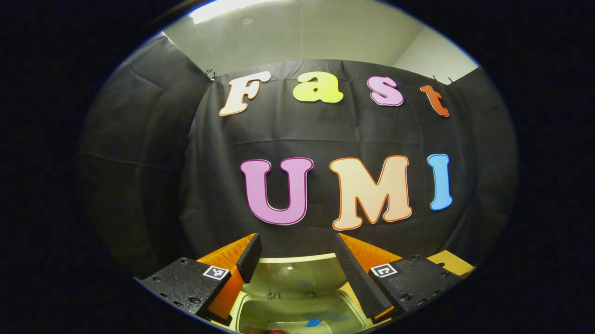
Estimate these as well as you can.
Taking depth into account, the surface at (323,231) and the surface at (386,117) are sixty centimetres apart.
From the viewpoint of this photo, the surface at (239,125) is fifty-nine centimetres away.
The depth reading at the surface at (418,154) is forty-seven centimetres.
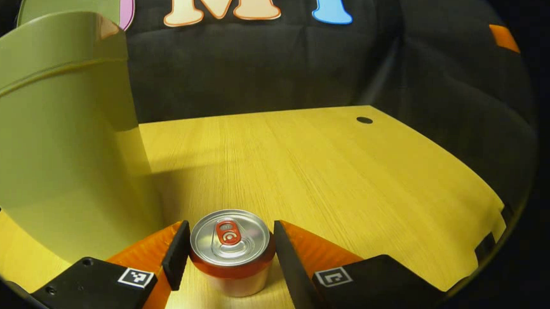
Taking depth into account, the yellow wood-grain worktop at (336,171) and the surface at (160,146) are thirty-nine centimetres apart.
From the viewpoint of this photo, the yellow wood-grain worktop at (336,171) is thirty-six centimetres away.
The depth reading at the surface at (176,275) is eight centimetres.
